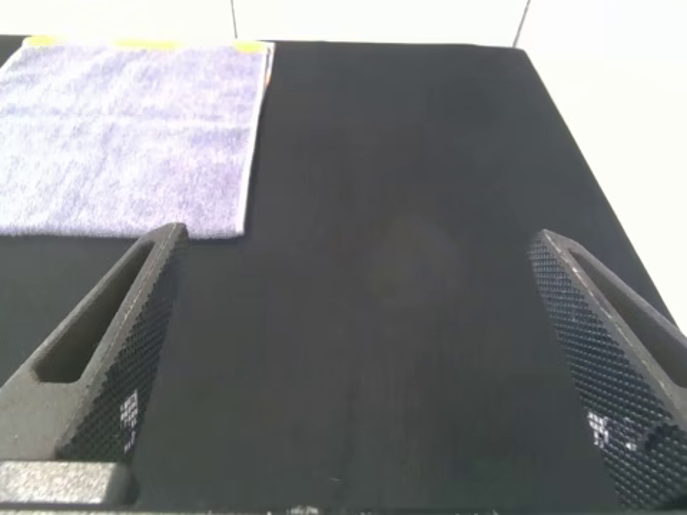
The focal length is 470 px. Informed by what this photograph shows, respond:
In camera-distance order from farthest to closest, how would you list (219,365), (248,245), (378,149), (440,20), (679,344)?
(440,20)
(378,149)
(248,245)
(219,365)
(679,344)

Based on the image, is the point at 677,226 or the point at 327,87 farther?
the point at 327,87

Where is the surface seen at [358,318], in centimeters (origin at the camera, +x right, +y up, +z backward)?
(1.1, -4.5, -34.9)

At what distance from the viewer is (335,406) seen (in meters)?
0.302

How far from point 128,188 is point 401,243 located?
259mm

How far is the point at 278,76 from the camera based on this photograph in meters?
0.595

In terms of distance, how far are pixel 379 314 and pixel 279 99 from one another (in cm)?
32.4

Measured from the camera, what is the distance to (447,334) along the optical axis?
0.342 metres

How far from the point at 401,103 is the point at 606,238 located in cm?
26.9

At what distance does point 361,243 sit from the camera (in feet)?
1.312

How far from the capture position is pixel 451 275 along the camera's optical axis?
1.246 ft

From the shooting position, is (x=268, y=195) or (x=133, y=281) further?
(x=268, y=195)

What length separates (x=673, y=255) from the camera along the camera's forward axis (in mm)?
407

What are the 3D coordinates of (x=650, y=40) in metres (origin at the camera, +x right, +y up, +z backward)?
(0.320, 0.226, -0.495)

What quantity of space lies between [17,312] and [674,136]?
24.17 inches

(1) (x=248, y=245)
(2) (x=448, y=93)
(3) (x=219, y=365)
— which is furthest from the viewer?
(2) (x=448, y=93)

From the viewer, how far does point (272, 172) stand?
0.460 m

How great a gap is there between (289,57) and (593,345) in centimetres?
61.8

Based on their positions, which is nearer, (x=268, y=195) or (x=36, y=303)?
(x=36, y=303)

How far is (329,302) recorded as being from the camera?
14.08 inches

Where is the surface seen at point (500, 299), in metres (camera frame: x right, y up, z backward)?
(0.121, -0.033, -0.364)

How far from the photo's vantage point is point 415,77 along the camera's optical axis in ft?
1.970

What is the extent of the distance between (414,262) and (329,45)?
42.0 cm
